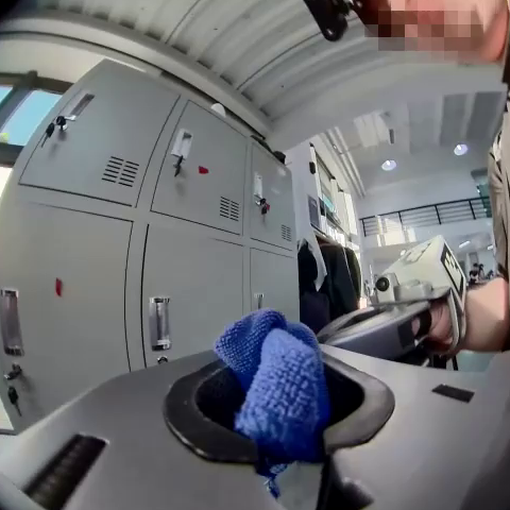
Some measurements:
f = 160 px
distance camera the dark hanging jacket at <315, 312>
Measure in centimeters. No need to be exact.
Roughly 108cm.
